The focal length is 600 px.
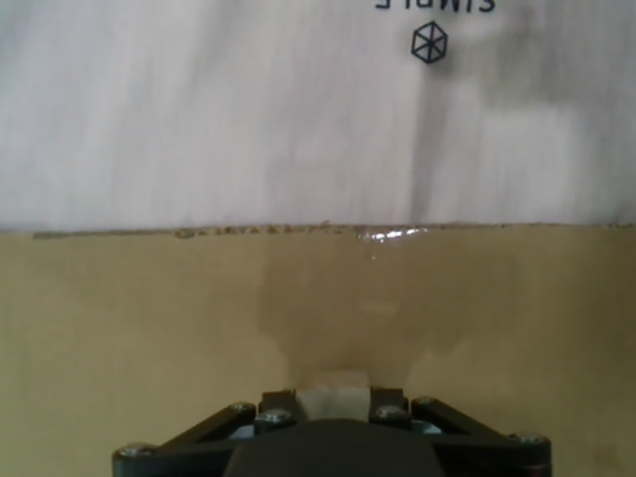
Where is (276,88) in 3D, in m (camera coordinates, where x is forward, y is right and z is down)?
(0.272, -0.019, -0.068)

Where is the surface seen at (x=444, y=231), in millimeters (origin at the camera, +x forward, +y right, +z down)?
(268, 57, -3)

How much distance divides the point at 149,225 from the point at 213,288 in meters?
0.041

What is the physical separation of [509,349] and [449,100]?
0.379 ft

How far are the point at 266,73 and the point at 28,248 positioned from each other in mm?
134

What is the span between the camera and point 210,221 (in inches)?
10.89

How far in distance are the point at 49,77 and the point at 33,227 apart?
0.225 ft

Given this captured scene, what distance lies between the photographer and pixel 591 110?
0.264m

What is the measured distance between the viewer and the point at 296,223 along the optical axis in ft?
0.900

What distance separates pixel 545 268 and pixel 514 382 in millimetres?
53

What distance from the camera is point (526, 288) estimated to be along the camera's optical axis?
0.266m

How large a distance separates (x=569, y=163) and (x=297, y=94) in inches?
4.98

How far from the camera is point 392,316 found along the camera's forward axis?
270mm

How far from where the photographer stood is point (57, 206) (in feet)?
0.919

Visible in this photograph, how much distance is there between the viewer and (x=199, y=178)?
0.905ft

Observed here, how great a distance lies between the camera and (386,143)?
27.0 cm

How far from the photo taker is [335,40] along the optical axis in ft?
0.885

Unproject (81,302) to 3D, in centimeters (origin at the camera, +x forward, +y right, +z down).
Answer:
(27.8, -10.7, 2.9)
